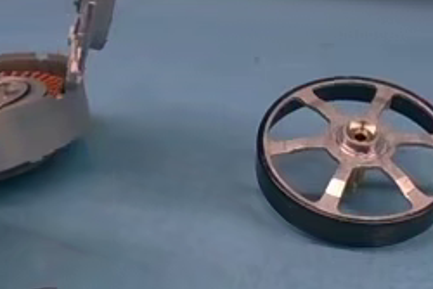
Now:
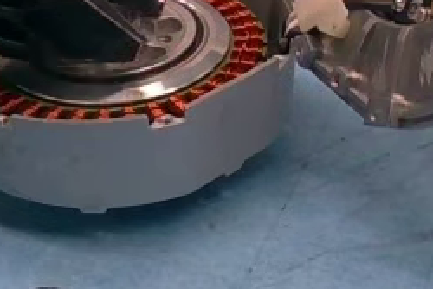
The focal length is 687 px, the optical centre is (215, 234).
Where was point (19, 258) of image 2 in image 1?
out of view
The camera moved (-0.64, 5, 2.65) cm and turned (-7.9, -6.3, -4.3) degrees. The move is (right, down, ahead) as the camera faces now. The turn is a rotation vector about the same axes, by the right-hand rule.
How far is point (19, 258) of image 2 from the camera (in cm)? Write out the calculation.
In image 1: out of view, so can't triangulate
Depth by eye ≈ 16.6 cm
